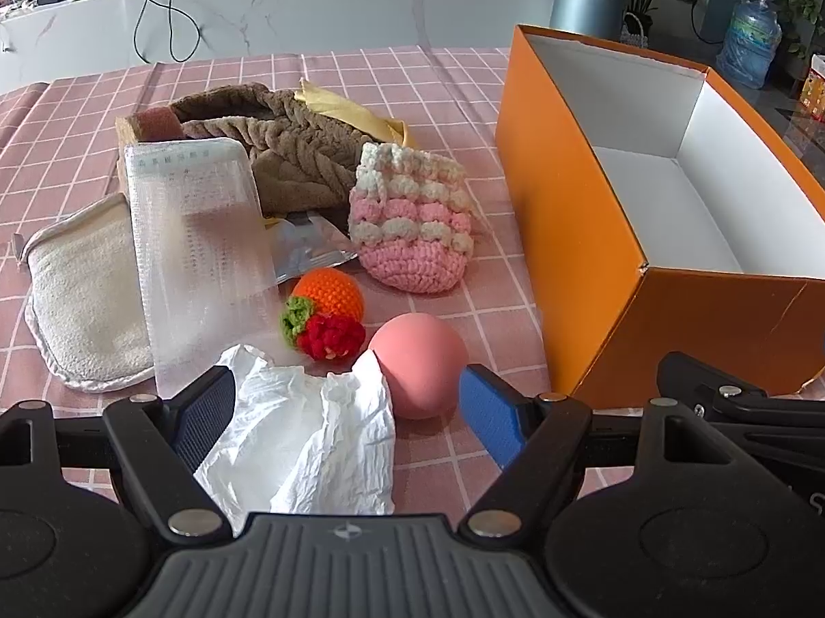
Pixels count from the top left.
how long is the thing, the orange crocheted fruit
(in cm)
3.9 cm
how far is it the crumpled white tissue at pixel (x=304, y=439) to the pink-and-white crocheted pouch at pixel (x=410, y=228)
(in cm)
14.8 cm
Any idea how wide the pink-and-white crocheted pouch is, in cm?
8.3 cm
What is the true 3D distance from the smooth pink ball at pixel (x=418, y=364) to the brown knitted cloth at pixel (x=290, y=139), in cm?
19.2 cm
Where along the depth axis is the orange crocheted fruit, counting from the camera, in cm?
28.0 cm
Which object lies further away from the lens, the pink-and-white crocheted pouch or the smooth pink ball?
the pink-and-white crocheted pouch
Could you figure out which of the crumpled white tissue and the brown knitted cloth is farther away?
the brown knitted cloth
